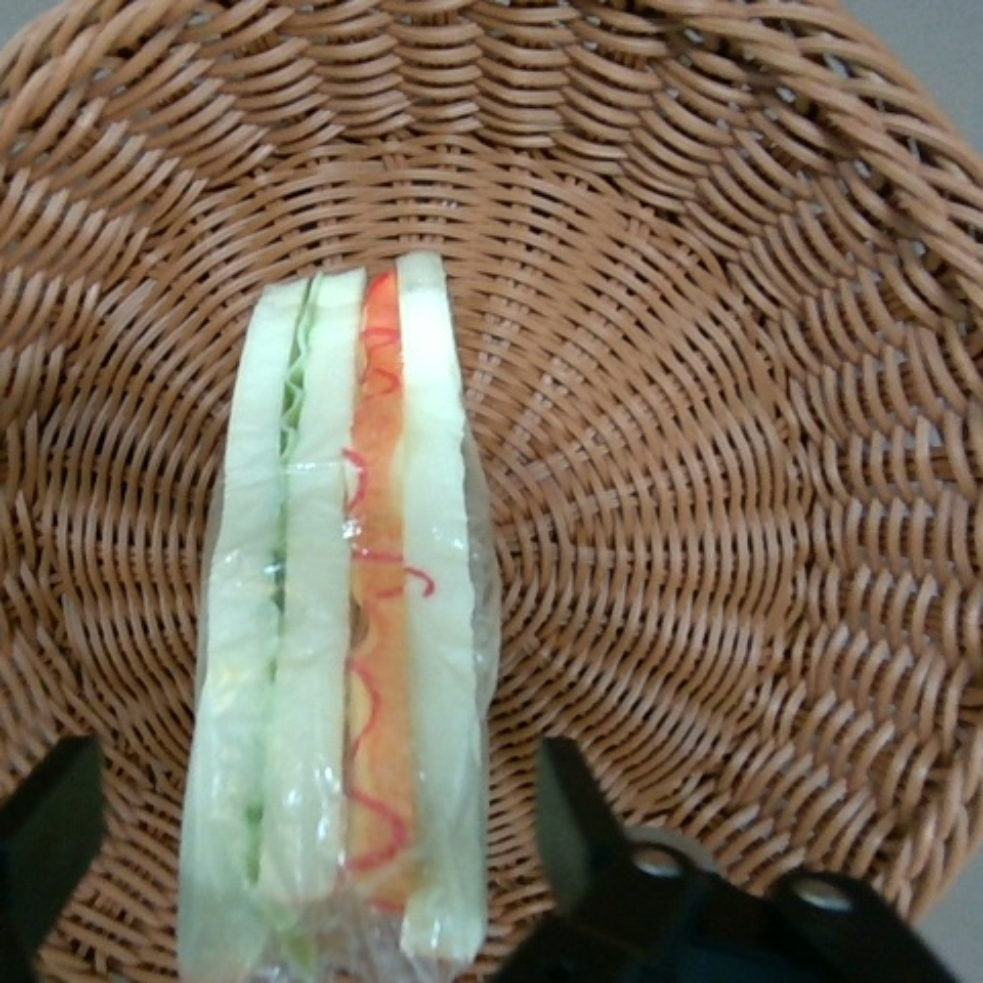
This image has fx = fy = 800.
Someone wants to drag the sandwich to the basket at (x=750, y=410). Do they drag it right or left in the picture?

right

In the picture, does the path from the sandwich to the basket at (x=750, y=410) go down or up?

up

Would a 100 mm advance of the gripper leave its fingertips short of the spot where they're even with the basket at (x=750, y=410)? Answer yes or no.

no

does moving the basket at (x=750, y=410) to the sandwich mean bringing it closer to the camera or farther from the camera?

closer

